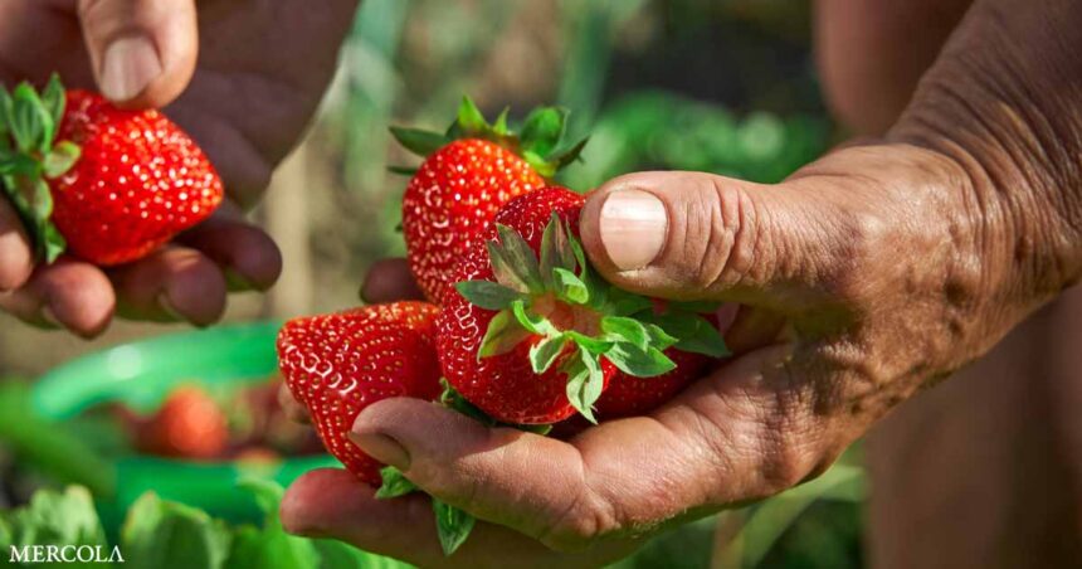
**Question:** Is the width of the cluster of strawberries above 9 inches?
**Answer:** nope

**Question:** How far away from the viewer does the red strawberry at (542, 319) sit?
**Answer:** The red strawberry at (542, 319) sits 18 inches from the camera.

